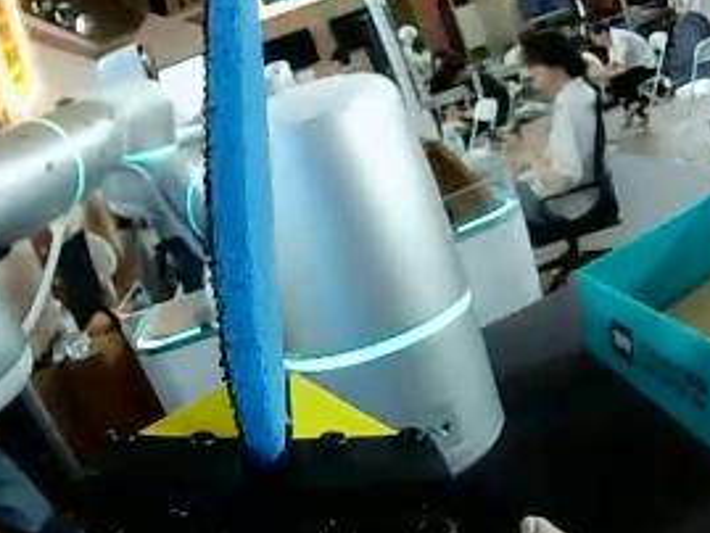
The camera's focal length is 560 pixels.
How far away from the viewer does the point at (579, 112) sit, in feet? 7
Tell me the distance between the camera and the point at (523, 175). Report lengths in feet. 7
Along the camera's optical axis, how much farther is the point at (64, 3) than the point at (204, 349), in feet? 14
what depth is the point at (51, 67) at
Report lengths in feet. 17
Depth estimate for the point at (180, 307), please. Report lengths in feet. 5
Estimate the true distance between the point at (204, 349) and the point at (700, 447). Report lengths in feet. 4
